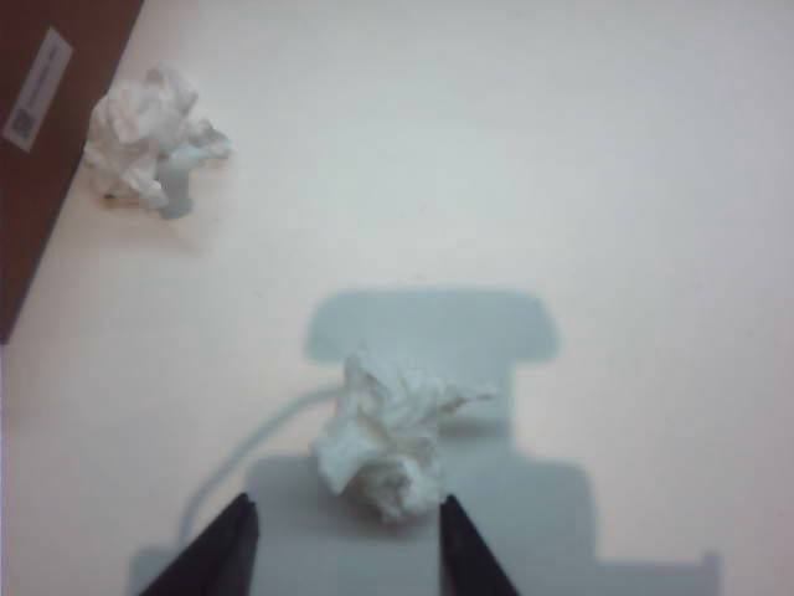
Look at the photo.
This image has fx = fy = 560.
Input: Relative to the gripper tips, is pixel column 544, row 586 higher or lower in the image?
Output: lower
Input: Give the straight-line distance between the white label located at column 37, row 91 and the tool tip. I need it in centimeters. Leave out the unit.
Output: 18.5
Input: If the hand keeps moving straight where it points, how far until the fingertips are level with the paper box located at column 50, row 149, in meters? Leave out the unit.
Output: 0.137
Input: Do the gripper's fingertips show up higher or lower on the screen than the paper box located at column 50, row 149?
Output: lower
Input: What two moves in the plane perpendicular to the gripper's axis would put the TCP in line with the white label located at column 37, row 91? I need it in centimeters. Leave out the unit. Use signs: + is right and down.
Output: -11.9, -4.1
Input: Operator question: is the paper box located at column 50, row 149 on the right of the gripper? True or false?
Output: false
